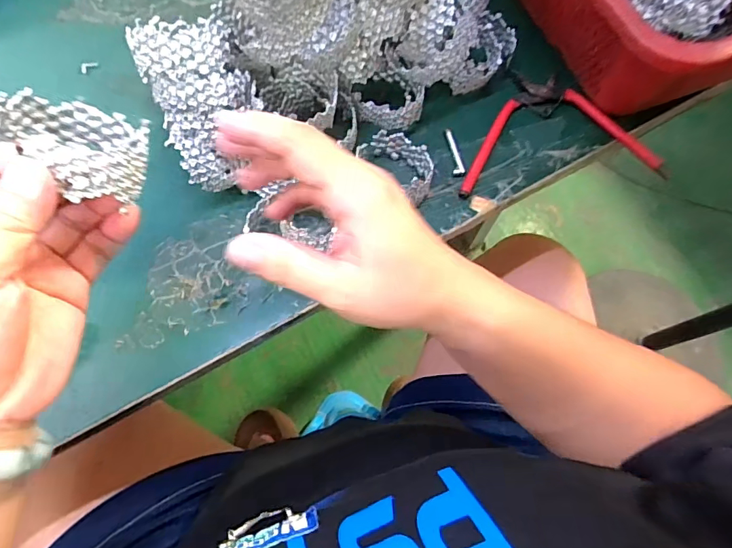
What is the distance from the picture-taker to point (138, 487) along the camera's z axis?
1.345 feet

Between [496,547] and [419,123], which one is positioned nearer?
[496,547]

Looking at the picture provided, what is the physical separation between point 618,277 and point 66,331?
1102 millimetres

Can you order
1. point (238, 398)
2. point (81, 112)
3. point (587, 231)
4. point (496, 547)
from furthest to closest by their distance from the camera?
point (587, 231)
point (238, 398)
point (81, 112)
point (496, 547)

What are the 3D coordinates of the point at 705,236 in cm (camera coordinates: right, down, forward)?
(84.7, -9.4, 116.3)

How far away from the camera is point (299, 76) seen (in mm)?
350

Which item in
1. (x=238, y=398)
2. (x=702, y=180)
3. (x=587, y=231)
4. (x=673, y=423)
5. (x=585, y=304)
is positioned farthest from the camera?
(x=702, y=180)

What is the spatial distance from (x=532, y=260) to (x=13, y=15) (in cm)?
54.7

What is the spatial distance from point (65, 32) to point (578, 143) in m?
0.45

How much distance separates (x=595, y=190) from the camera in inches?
44.05

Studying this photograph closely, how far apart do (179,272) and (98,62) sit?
216mm

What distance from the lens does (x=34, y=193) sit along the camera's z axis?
0.18 metres

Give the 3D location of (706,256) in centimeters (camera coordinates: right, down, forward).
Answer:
(84.3, -4.5, 115.3)

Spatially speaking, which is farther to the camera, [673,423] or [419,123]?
[419,123]

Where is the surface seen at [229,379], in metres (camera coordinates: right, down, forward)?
(-0.290, 0.224, 0.986)

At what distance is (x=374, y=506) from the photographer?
0.708ft

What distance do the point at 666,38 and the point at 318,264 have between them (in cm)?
26.9

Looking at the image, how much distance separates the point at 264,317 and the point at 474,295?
0.16 meters

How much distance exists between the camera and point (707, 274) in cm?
115.5

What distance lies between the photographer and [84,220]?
8.48 inches

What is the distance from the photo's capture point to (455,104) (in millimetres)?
395

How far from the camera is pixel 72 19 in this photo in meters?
0.42

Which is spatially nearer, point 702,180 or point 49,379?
point 49,379
